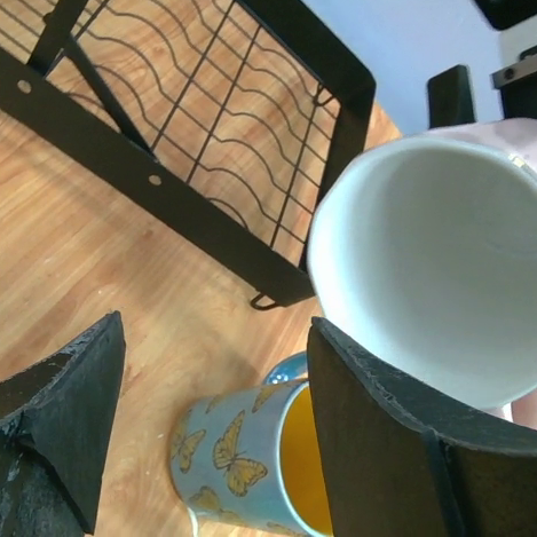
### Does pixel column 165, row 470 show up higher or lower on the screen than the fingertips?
lower

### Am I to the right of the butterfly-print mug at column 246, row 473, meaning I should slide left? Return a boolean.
false

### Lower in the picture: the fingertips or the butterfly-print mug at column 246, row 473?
the butterfly-print mug at column 246, row 473

